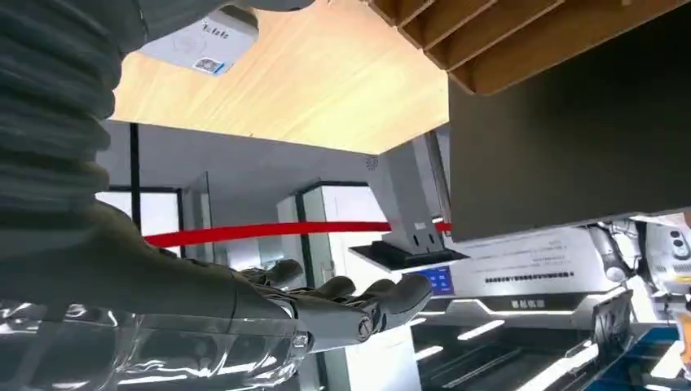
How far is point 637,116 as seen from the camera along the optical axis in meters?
0.215

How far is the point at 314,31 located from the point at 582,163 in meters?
0.275

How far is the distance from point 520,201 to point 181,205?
3452 millimetres

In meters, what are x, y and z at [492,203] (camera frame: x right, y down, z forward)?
(0.115, 0.004, 0.278)

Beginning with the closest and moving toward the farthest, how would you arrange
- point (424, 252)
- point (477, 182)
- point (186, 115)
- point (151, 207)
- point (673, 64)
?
1. point (673, 64)
2. point (477, 182)
3. point (186, 115)
4. point (424, 252)
5. point (151, 207)

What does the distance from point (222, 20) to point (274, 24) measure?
56 mm

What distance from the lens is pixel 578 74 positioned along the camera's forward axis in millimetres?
251

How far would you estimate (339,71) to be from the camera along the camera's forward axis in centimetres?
44.5

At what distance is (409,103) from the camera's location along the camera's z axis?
571 mm

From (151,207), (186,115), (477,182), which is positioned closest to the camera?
(477,182)

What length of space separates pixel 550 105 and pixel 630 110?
5.1 centimetres

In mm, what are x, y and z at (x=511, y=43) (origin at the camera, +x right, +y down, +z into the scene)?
(114, -107, 241)

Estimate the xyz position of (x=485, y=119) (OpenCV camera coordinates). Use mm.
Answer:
(120, -68, 304)

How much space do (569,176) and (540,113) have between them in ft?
0.191

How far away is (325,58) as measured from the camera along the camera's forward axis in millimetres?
414

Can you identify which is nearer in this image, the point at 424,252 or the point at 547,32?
the point at 547,32

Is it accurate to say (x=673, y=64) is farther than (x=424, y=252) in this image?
No

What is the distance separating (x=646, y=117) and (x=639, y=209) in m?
0.059

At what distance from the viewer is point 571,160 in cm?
23.8

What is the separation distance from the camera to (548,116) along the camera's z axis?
26.0 cm

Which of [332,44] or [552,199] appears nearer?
[552,199]

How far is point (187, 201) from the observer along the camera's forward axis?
3.292 m

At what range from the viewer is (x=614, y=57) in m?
0.236
